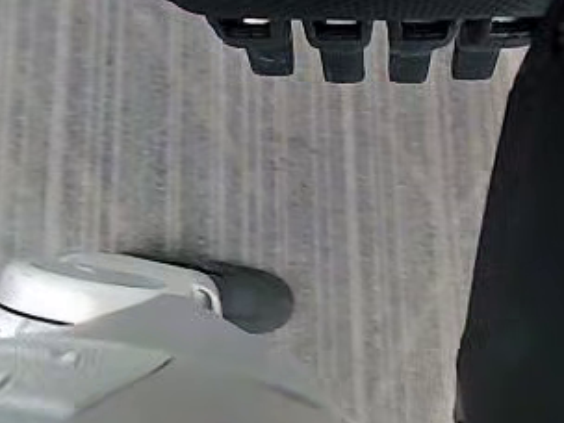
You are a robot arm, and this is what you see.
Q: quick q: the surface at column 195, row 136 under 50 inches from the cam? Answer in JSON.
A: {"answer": true}
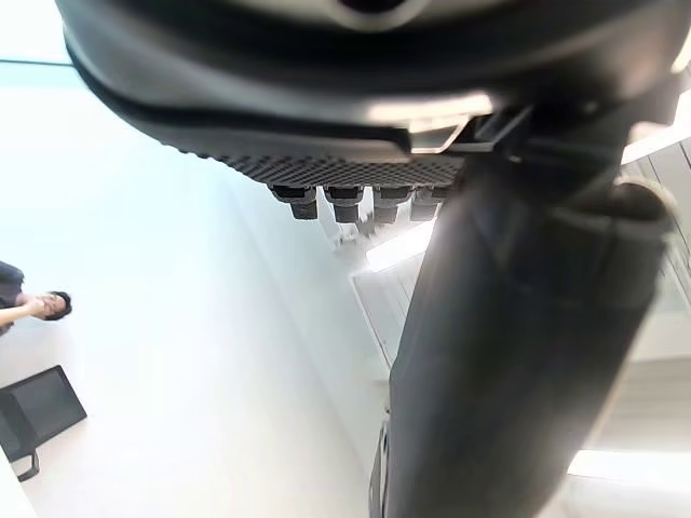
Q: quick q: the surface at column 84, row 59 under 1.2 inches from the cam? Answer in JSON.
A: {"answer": false}
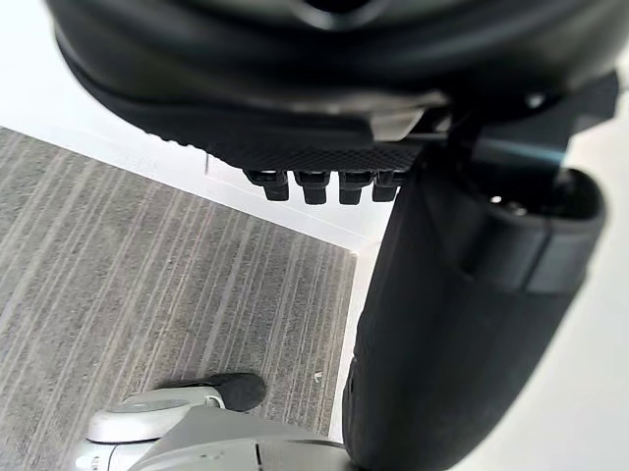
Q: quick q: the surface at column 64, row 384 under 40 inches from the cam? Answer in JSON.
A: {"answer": true}
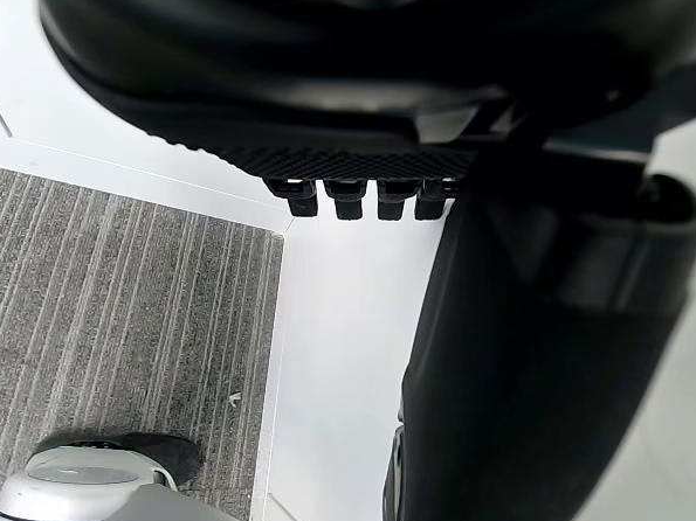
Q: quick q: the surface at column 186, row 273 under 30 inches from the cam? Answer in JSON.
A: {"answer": true}
